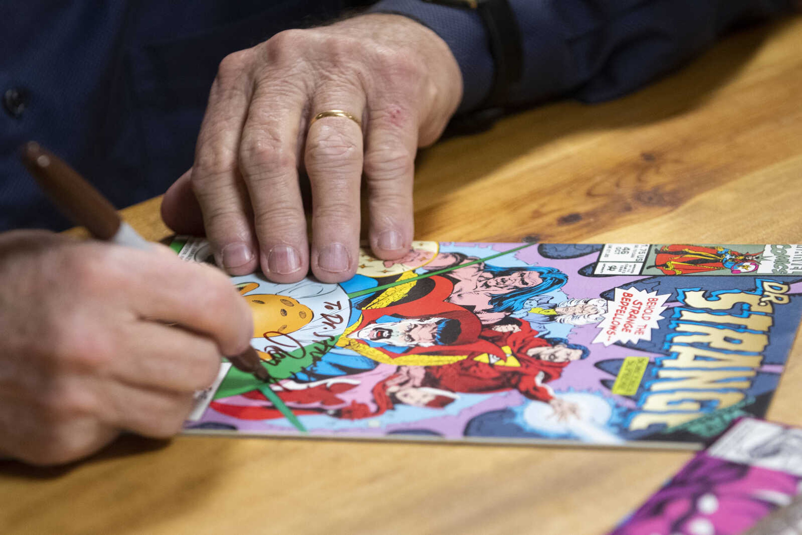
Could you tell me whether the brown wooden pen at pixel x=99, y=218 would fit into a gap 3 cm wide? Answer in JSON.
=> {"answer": true}
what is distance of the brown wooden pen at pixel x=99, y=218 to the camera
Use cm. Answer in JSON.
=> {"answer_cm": 37}
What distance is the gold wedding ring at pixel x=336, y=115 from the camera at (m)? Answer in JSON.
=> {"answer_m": 0.51}
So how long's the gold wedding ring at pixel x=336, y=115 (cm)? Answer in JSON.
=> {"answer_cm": 2}
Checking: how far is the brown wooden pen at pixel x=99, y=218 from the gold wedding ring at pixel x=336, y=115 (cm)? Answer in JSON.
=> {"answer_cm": 17}
